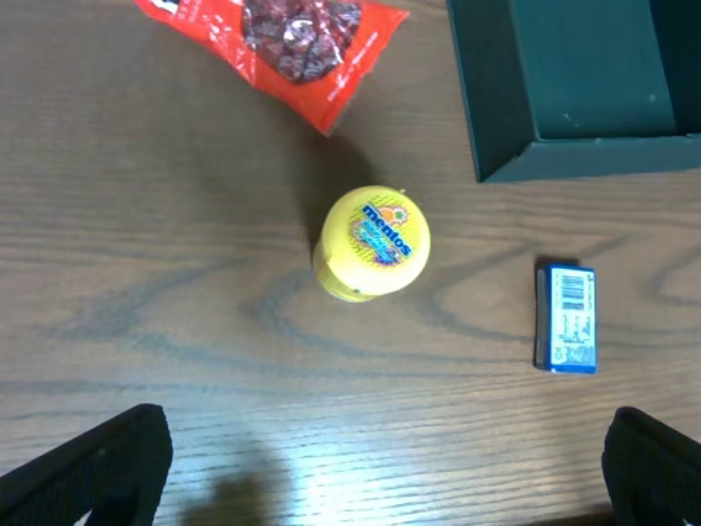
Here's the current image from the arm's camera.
Looking at this photo, is point x=43, y=479 farther from the camera than point x=232, y=316? Write 1 for yes and 0 for no.
Answer:
0
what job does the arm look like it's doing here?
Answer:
It looks like picking up small items from a table, maybe to put them in the box.
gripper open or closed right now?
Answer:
Open
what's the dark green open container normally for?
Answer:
Holding or storing things
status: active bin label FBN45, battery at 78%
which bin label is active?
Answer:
FBN45
Which is at less depth: the yellow round tub at x=371, y=243 or the small blue box at x=565, y=317? Reply in plain English.
Answer:
Closer: the yellow round tub
Camera-to-point x=162, y=376 range? [millimetres] Reply in plain English.
Answer:
Somewhere near 301 mm.
For this image, determine the depth of the red snack packet at x=284, y=35. [millimetres] Reply in plain English.
Answer:
Maybe 317 mm.
